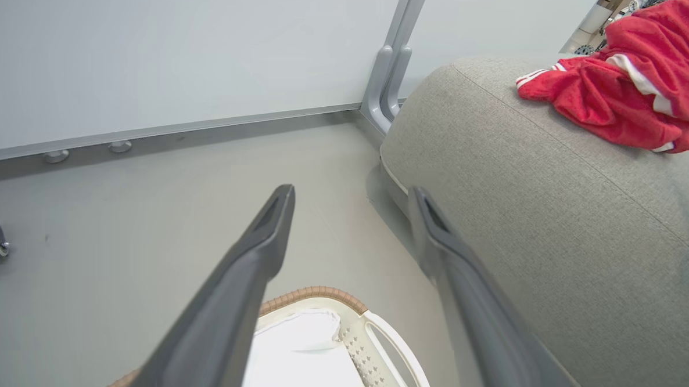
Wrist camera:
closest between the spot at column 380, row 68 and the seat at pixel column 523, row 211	The seat at pixel column 523, row 211
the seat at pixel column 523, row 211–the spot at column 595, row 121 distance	13 cm
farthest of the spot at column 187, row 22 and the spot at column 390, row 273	The spot at column 390, row 273
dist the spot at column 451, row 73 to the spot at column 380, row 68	29 cm
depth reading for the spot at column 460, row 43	79 cm
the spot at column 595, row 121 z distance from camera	32 cm
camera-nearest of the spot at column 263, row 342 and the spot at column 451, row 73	The spot at column 263, row 342
